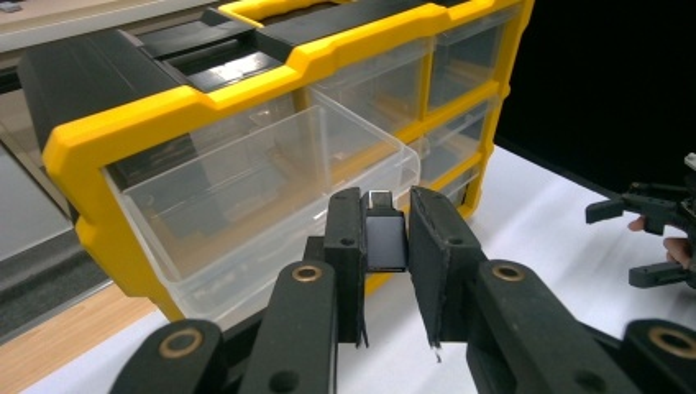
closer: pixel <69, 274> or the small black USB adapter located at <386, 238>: the small black USB adapter located at <386, 238>
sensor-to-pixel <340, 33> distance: 23 cm
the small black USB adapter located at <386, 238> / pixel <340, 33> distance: 18 cm
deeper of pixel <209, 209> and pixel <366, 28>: pixel <366, 28>
